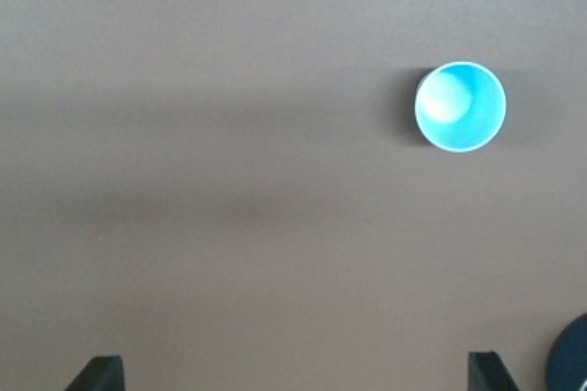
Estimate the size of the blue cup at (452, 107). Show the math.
Physical size ≈ 8.9 cm
Endpoints: (415, 107), (506, 107)
Apparent size = 506 - 415 = 91 px
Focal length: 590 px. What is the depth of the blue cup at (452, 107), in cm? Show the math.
Distance from the camera = focal length × physical size / apparent size = 590 × 8.9 / 91 = 57.7 cm
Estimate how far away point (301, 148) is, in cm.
58.6
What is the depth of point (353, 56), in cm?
56.8
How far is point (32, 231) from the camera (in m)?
0.607
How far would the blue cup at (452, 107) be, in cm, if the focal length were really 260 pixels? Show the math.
Distance from the camera = focal length × physical size / apparent size = 260 × 8.9 / 91 = 25.4 cm
